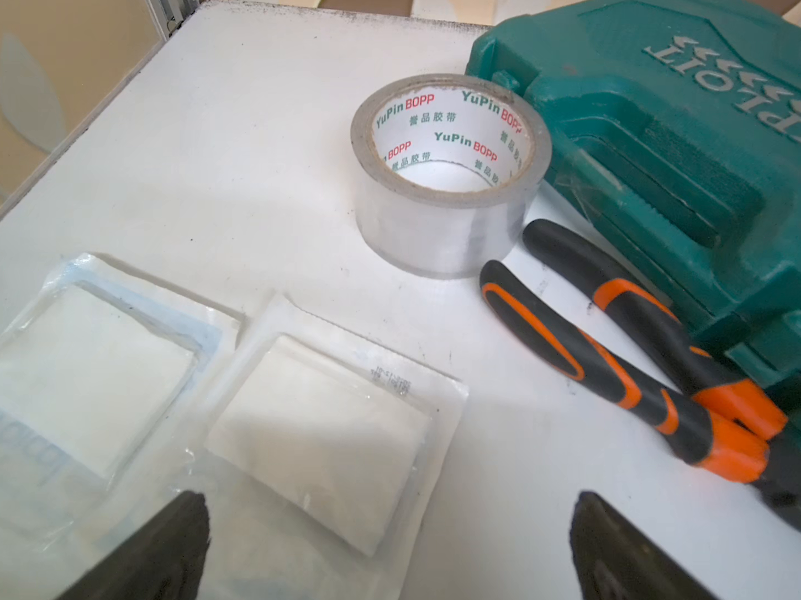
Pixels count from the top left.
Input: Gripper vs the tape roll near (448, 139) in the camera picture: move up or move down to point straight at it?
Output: up
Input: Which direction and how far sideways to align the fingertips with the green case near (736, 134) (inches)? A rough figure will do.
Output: right 6 inches
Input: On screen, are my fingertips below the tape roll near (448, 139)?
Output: yes
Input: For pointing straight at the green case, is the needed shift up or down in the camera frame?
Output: up
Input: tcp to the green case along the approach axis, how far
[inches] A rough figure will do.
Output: about 5 inches
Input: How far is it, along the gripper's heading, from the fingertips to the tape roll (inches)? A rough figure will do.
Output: about 7 inches
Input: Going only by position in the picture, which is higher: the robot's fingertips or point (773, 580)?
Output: the robot's fingertips
